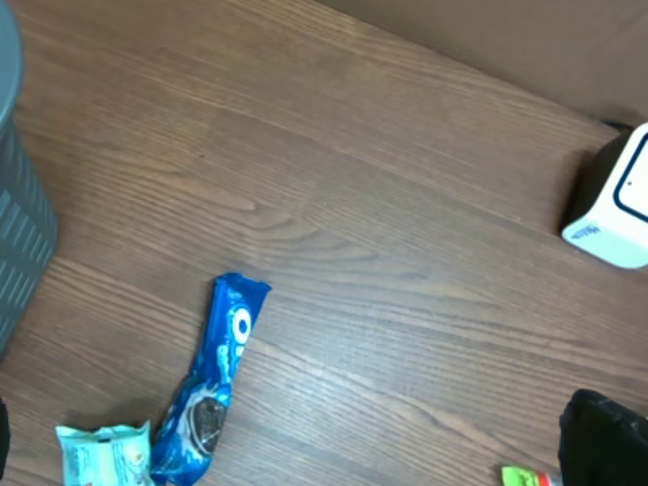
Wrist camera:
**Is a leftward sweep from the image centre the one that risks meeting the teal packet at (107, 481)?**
yes

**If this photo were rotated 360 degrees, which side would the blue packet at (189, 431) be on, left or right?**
left

